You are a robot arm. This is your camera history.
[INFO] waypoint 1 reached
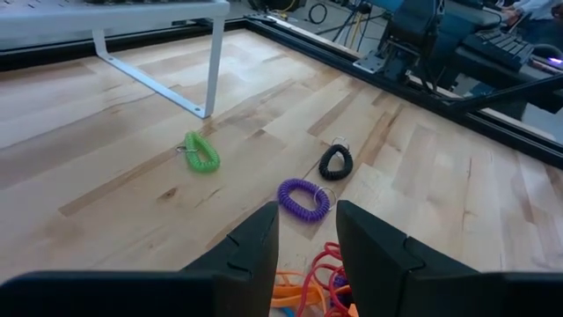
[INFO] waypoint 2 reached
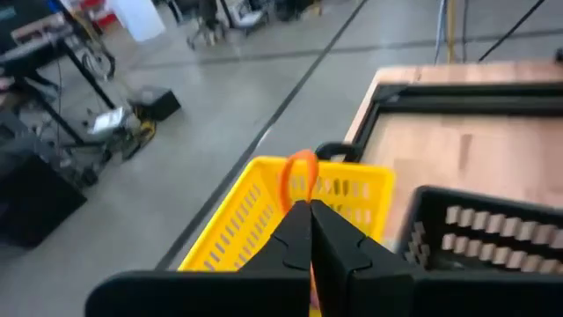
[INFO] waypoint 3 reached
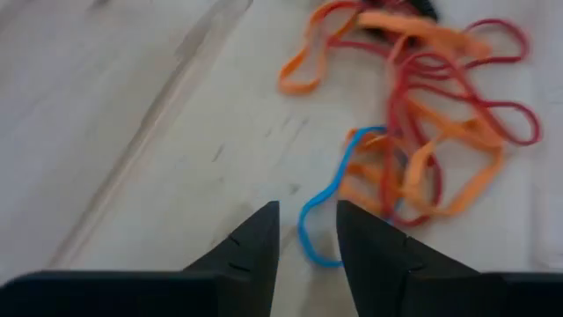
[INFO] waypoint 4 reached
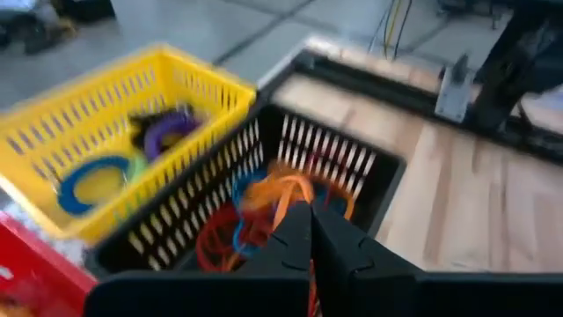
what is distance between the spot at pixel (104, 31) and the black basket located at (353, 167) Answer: Approx. 3052 millimetres
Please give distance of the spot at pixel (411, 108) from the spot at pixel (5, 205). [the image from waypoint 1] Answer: Approx. 578 millimetres
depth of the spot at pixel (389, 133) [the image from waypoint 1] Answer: Approx. 449 millimetres
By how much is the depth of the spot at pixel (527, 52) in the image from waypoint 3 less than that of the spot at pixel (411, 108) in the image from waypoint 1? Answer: 369 millimetres
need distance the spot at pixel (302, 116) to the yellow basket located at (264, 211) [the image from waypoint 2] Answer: Approx. 2020 millimetres
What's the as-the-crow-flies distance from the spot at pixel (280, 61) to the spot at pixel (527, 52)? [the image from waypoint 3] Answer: Approx. 154 millimetres
